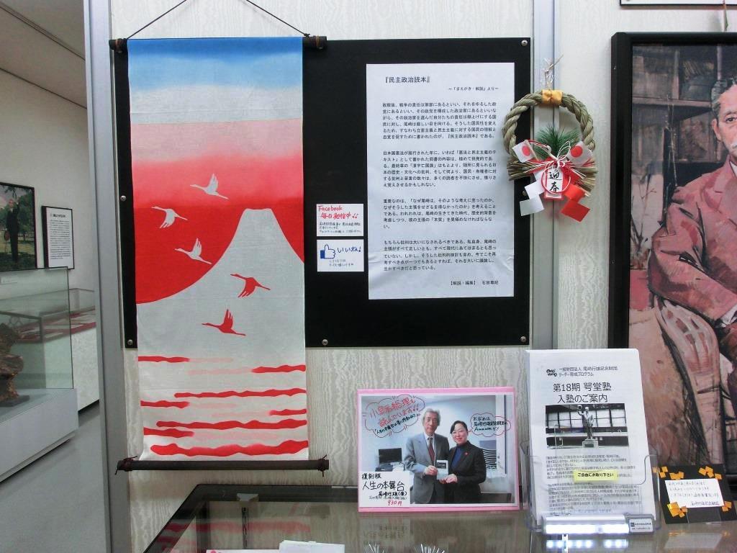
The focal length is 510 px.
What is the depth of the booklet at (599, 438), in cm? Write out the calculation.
Edges: (591, 348), (591, 516)
Real span ~ 30.3 cm
Span in the image = 516 - 348 = 168 px
Distance from the camera = focal length * real span / span in the image = 510 * 30.3 / 168 = 92.0 cm
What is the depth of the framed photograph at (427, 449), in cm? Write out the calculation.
Edges: (356, 449), (518, 449)
Real span ~ 30.7 cm
Span in the image = 518 - 356 = 162 px
Distance from the camera = focal length * real span / span in the image = 510 * 30.7 / 162 = 96.6 cm
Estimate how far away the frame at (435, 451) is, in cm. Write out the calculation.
Edges: (357, 449), (517, 449)
Real span ~ 30.4 cm
Span in the image = 517 - 357 = 160 px
Distance from the camera = focal length * real span / span in the image = 510 * 30.4 / 160 = 96.9 cm
